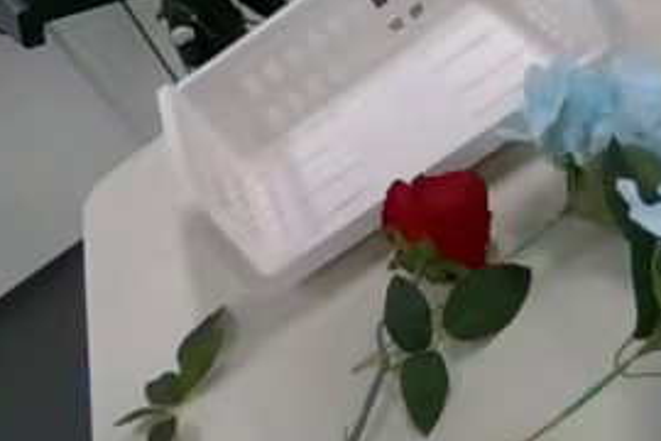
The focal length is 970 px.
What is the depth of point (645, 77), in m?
0.528
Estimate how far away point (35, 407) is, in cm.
239.5
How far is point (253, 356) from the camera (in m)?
0.777
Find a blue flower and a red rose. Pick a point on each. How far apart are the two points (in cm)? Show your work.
Blue flower: at (566, 101), depth ≈ 55.2 cm
Red rose: at (456, 216), depth ≈ 66.8 cm
Difference across the image ≈ 7.9 cm
Depth difference = 66.8 − 55.2 = 11.6 cm
Distance = √(difference across the image² + depth difference²) = √(7.9² + 11.6²) = 14.0 cm
